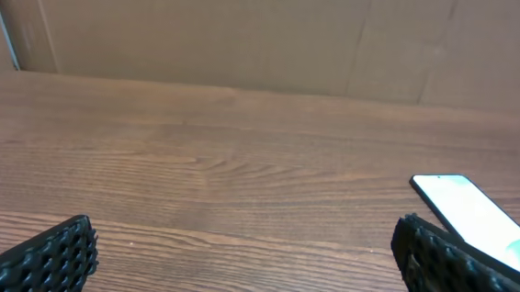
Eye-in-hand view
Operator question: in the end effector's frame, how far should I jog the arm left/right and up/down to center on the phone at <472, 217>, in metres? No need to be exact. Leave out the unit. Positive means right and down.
(+0.25, +0.16)
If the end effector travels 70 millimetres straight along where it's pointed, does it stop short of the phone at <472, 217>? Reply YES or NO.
YES.
